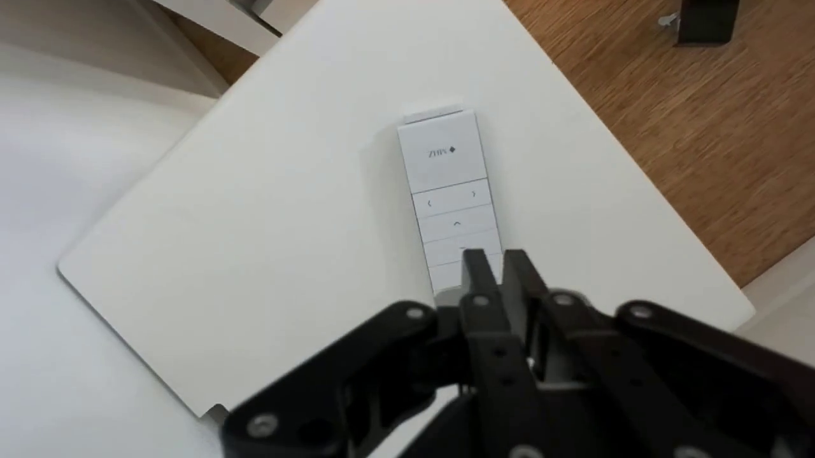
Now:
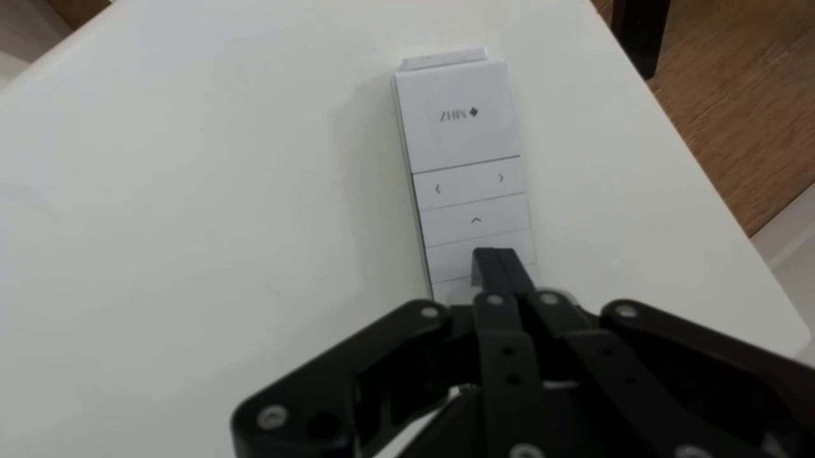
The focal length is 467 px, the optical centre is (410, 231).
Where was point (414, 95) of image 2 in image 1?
[410, 140]
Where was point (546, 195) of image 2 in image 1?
[516, 202]
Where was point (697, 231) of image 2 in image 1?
[643, 225]
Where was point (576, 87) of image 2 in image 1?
[537, 121]
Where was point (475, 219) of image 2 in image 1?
[456, 222]
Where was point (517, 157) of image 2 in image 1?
[485, 179]
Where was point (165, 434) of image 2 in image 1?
[268, 360]
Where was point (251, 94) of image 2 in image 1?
[308, 144]
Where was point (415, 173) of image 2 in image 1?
[414, 193]
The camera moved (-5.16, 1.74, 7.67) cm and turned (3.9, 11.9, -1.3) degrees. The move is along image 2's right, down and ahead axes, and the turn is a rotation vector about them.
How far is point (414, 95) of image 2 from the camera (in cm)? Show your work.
Match in image 1: (410, 140)
Lens distortion: small
Without the rotation = (410, 140) rotated by (-3.9, -11.9, 1.3) degrees = (314, 170)
Shift in x = 314 - 414 = -100 px
Pixels from centre = 314 - 410 = -96 px
Depth = (focal length * move right - pixels from centre * move ahead) / shift = (467 * (-5.16) - (-96) * 7.67) / (-100) = (-2409.72 - (-736.32)) / (-100) = -1673.4 / (-100) = 16.7 cm
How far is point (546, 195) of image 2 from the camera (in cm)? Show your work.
Match in image 1: (516, 202)
Lens distortion: small
Without the rotation = (516, 202) rotated by (-3.9, -11.9, 1.3) degrees = (417, 236)
Shift in x = 417 - 546 = -129 px
Pixels from centre = 417 - 410 = 7 px
Depth = (focal length * move right - pixels from centre * move ahead) / shift = (467 * (-5.16) - 7 * 7.67) / (-129) = (-2409.72 - 53.69) / (-129) = -2463.41 / (-129) = 19.1 cm
